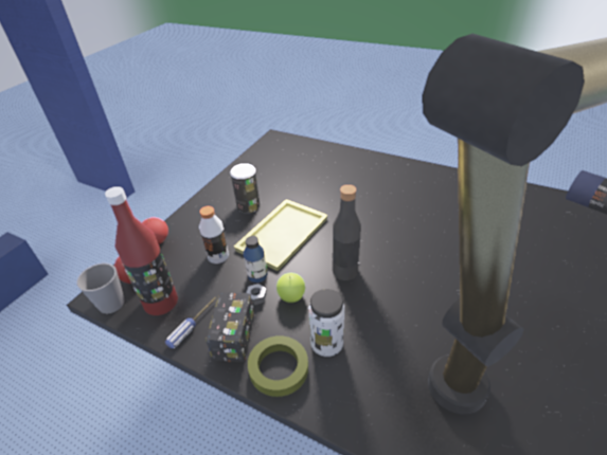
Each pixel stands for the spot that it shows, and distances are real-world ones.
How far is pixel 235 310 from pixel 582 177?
27.31 inches

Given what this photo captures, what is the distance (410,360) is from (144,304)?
1.817ft

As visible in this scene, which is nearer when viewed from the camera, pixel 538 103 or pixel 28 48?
pixel 538 103

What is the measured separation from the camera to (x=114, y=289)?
0.862 m

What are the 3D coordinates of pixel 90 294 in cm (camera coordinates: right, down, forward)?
(-44.0, 13.9, 83.4)

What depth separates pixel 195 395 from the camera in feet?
5.564

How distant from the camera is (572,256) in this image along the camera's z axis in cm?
96.7

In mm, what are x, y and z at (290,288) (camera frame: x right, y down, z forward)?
(-27, 128, 859)

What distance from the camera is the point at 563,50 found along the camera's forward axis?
332mm

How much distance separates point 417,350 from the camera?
79.4 centimetres

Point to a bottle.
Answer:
(254,259)

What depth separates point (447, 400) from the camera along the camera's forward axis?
685 mm

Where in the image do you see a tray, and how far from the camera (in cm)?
[285, 232], 106.9 cm

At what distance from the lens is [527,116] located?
0.924 ft

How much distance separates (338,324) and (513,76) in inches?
20.96

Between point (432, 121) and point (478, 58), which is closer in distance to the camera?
point (478, 58)

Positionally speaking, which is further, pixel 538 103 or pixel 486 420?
pixel 486 420

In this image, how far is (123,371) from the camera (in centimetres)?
179.0

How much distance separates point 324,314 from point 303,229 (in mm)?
399
